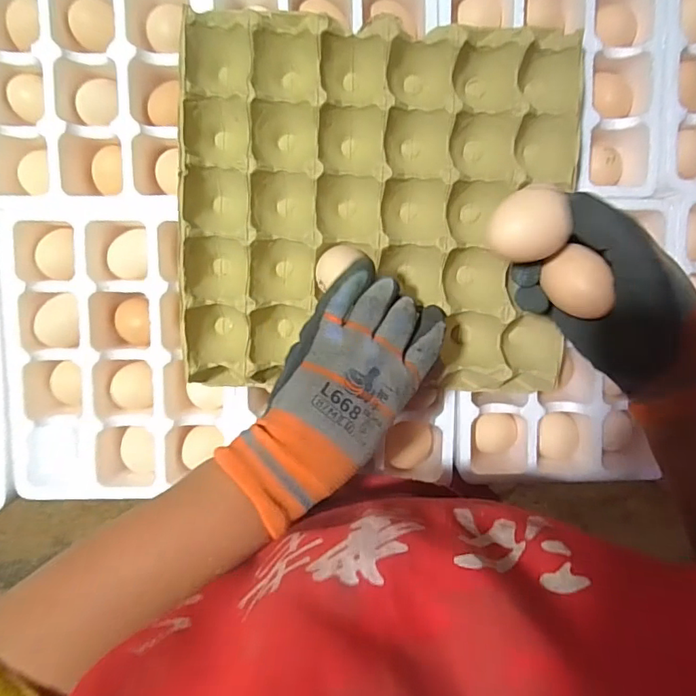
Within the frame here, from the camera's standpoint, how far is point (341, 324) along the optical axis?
307mm

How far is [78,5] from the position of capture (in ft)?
1.29

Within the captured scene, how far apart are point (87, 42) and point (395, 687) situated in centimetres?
49.6

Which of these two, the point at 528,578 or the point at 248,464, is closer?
the point at 528,578

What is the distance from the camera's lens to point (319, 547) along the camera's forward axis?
24.9cm

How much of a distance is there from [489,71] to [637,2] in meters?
0.15

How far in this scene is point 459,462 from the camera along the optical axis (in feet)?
1.42

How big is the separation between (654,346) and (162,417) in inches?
14.57

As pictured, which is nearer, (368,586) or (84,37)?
(368,586)

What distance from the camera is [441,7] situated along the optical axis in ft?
1.23

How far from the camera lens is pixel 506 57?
347mm

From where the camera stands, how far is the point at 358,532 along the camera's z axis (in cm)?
25.2

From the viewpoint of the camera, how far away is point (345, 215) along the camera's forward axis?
0.40 meters

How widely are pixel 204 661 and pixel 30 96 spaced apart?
0.45 metres

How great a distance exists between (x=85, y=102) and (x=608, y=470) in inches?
21.60

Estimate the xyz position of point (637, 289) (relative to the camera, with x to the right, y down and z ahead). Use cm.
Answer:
(15.8, -3.2, 26.0)

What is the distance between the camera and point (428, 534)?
9.74 inches

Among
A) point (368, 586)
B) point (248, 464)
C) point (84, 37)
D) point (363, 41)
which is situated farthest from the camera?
point (84, 37)

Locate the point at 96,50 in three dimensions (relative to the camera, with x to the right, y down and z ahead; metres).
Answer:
(-0.211, -0.252, 0.417)

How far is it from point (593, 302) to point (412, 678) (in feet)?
0.69

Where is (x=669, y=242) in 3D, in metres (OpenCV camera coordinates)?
(0.274, -0.090, 0.401)

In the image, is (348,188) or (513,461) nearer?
(348,188)

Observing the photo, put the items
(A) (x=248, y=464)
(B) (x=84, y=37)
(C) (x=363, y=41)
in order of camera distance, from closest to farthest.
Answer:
(A) (x=248, y=464), (C) (x=363, y=41), (B) (x=84, y=37)
